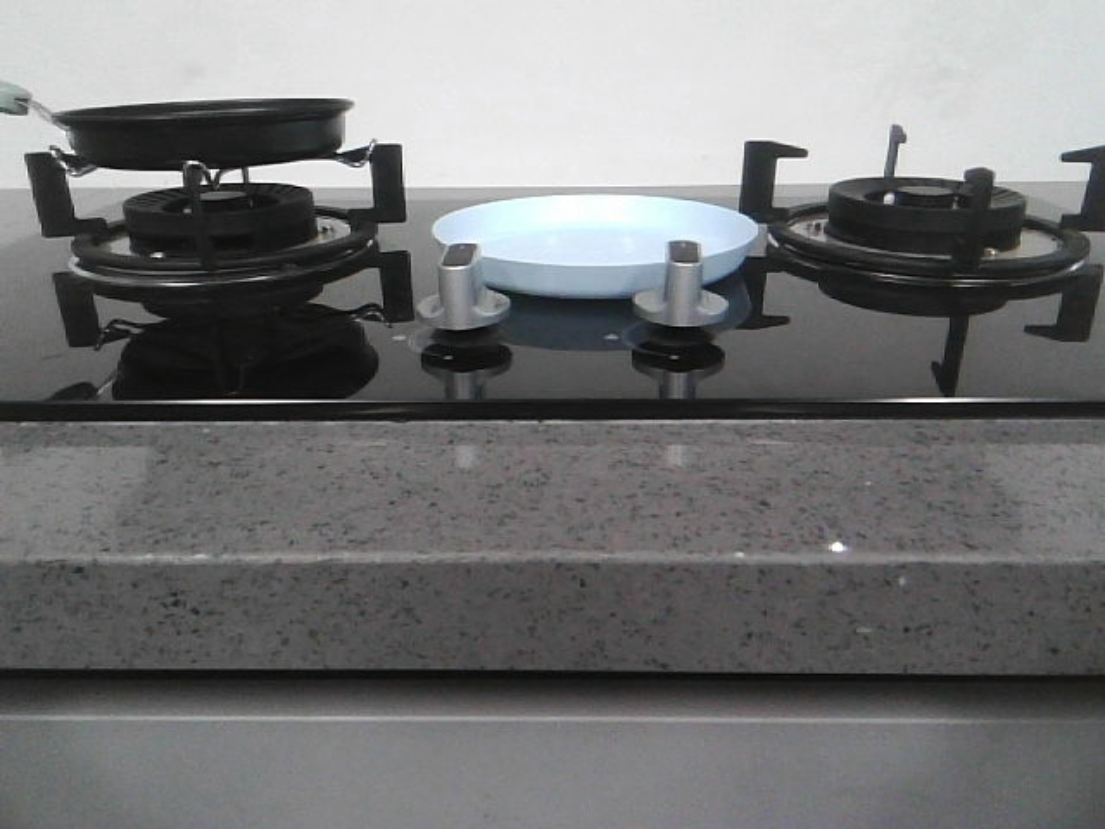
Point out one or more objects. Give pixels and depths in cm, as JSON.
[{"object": "black glass cooktop", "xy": [560, 358], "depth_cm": 86.1}]
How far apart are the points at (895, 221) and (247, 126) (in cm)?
35.6
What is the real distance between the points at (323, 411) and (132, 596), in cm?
9.8
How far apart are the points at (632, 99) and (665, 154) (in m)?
0.06
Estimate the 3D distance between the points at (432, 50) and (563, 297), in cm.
43.7
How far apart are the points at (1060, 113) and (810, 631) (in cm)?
72.0
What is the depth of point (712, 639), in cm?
24.2
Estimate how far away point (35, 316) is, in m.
0.85
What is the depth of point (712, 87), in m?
0.75
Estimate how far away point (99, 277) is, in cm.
46.9
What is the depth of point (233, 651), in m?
0.25
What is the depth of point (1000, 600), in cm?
23.8
